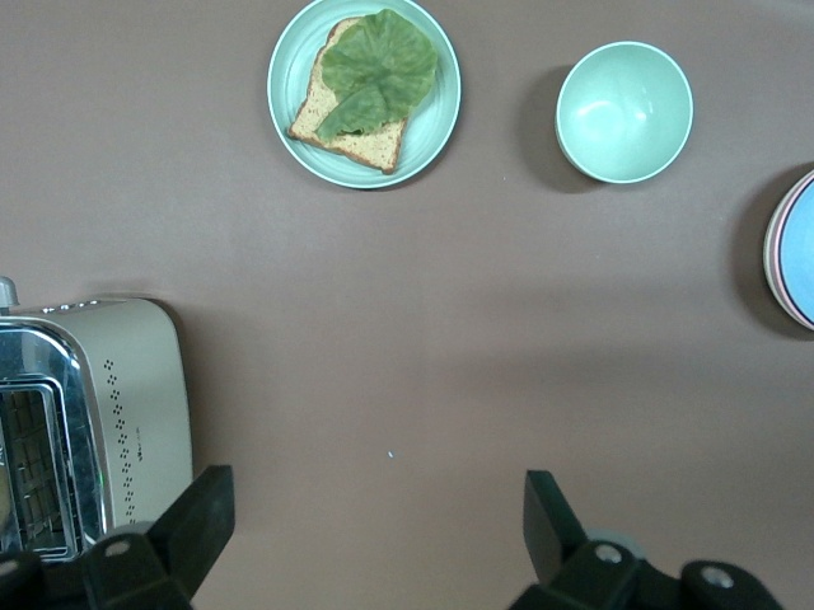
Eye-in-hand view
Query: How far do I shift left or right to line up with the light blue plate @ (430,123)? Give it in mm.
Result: Right: 30mm.
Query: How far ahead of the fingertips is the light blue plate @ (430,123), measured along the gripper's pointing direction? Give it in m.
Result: Around 0.380m.
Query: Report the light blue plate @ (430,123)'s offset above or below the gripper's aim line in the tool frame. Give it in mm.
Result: Up: 228mm.
